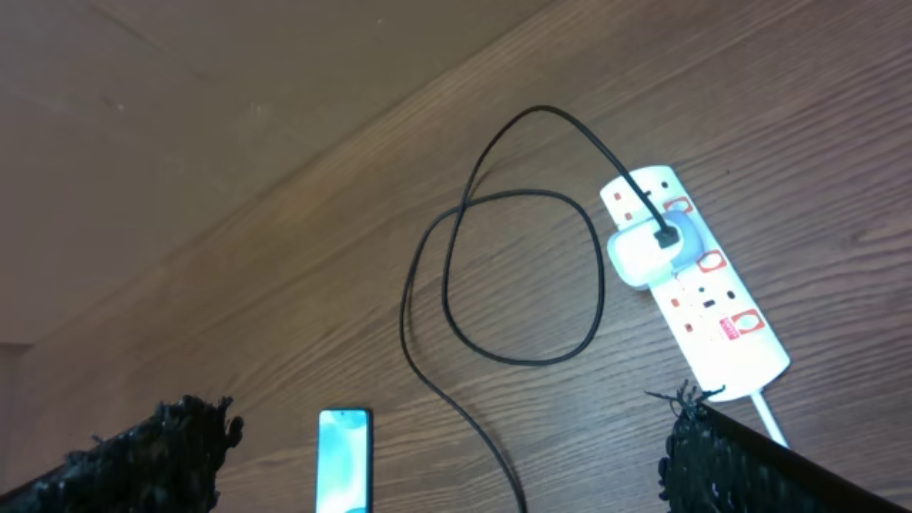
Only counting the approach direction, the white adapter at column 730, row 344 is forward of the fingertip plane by 226 mm.
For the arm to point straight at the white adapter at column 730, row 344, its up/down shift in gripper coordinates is 141 mm down.
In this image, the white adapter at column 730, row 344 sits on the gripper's right.
